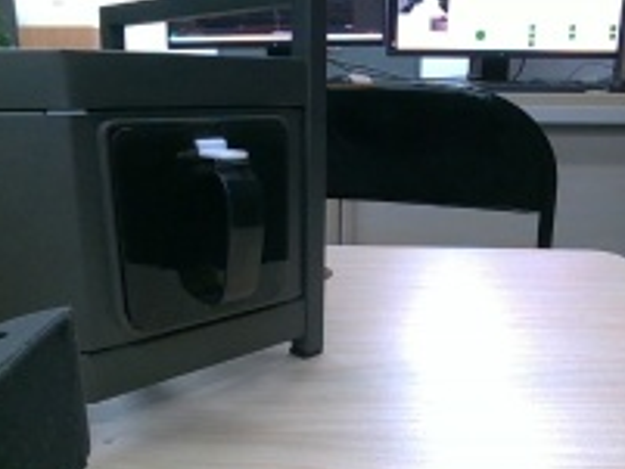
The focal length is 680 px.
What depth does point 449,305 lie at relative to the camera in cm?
36.8

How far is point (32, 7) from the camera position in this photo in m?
3.87

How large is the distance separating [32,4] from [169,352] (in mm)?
4138

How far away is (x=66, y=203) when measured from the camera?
0.20 m

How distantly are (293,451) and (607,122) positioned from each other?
1.55 metres

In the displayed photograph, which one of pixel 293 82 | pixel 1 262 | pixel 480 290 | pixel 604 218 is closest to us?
pixel 1 262

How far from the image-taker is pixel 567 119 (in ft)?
5.14

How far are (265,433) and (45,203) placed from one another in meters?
0.10

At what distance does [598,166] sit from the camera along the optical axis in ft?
5.19

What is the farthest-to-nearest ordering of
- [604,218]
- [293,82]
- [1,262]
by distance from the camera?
[604,218] > [293,82] > [1,262]

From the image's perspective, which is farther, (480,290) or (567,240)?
(567,240)

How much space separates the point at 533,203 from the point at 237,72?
0.78 metres

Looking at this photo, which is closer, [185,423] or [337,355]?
[185,423]

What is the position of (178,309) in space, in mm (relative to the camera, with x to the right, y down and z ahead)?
(-44, 25, 223)

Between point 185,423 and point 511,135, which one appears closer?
point 185,423

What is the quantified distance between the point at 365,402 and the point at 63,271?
0.373ft

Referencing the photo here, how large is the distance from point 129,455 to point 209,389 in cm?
5.5

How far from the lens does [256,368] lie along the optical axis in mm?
278

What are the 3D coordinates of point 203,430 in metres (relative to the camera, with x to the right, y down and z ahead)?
(-0.036, 0.065, 0.223)

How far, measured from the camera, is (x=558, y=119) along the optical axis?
1.57 m

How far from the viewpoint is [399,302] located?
377mm

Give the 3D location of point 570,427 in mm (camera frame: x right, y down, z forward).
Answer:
(87, 65, 221)

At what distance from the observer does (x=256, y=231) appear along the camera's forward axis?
211 mm
